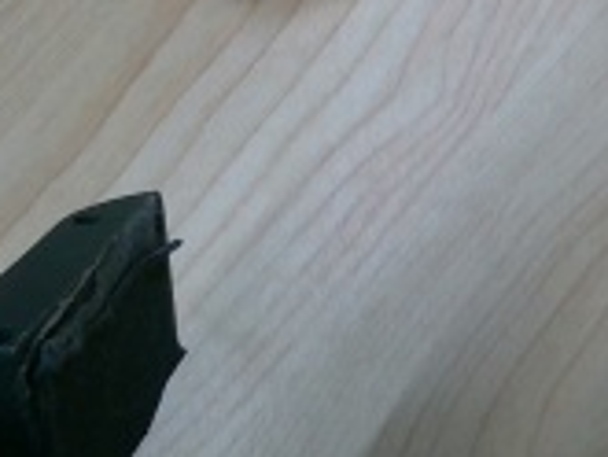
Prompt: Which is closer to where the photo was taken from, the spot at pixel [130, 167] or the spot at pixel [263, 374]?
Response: The spot at pixel [263, 374]

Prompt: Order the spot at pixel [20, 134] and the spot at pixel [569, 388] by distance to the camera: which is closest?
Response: The spot at pixel [569, 388]

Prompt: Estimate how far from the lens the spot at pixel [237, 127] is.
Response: 6.4 inches

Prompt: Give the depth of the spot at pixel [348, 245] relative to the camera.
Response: 5.6 inches

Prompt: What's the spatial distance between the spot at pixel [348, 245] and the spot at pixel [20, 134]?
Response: 3.1 inches

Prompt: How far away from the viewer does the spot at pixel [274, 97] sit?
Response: 6.4 inches

